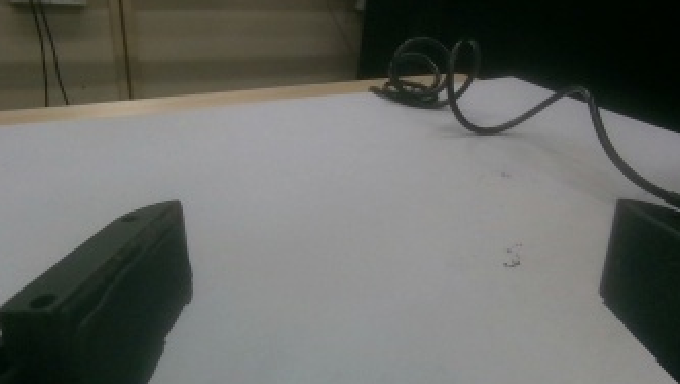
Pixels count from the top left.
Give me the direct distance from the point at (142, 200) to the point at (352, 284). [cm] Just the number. 14
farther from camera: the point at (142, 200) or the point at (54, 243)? point at (142, 200)
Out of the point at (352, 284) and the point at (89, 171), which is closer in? point at (352, 284)
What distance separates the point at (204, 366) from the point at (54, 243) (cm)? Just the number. 12
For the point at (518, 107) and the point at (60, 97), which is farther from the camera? point at (60, 97)
